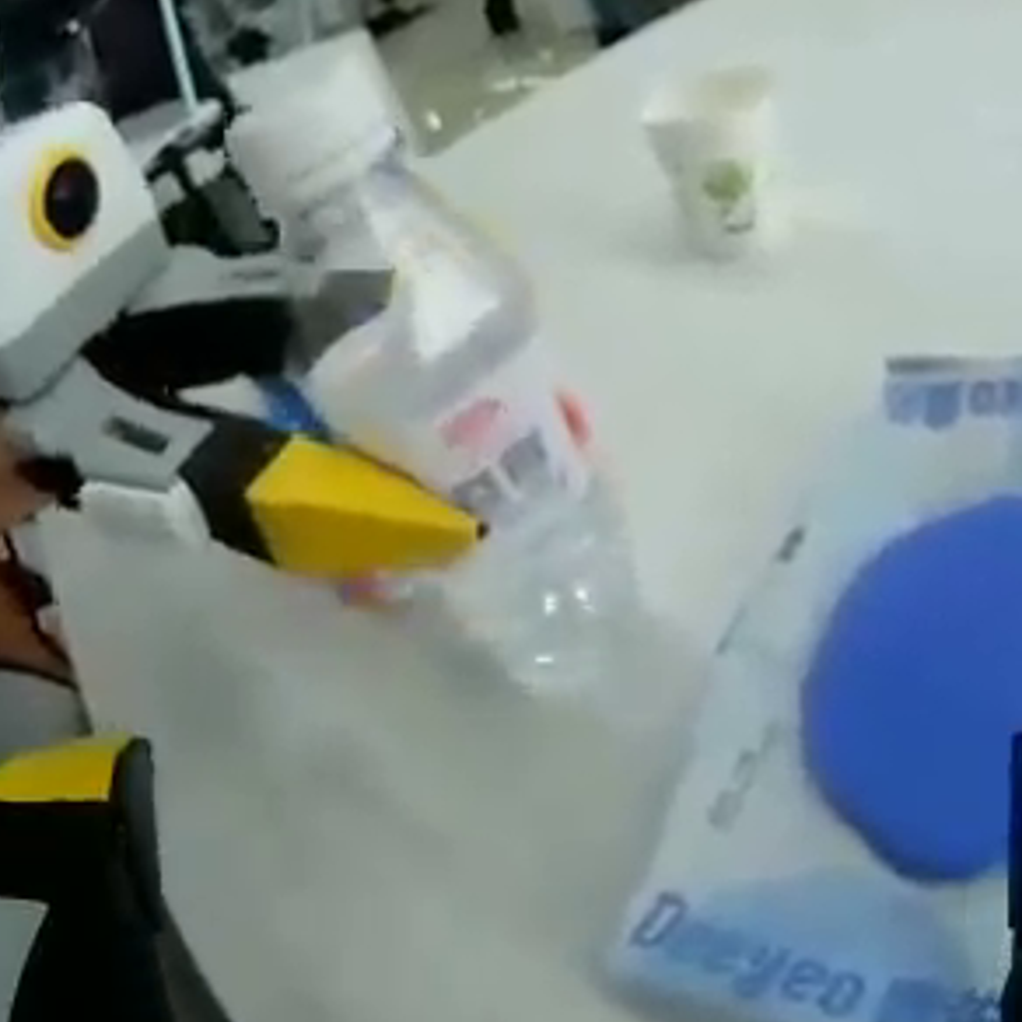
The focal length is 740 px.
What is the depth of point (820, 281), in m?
0.332
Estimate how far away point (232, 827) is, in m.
0.217
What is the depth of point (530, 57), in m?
4.016
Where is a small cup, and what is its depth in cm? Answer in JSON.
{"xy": [712, 124], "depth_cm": 31.8}
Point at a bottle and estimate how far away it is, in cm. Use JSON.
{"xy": [425, 365], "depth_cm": 13.8}
